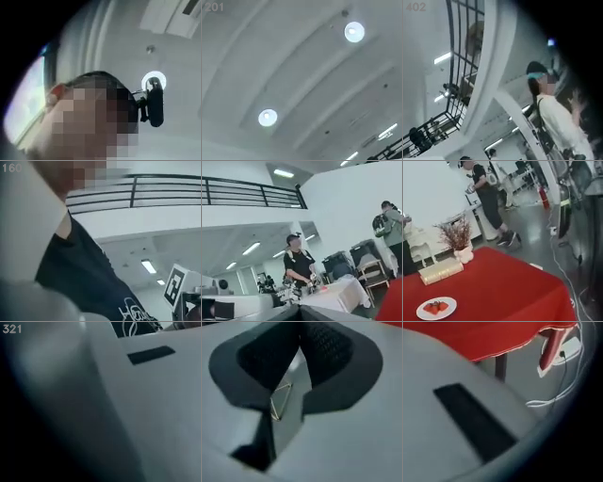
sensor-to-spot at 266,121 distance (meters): 3.14
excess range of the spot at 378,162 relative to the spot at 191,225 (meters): 0.88
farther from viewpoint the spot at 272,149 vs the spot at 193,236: spot at 272,149
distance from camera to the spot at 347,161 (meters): 5.92
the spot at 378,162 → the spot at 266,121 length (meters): 3.12
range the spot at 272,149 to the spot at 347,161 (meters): 3.40
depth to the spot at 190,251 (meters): 3.34
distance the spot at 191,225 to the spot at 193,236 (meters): 0.91
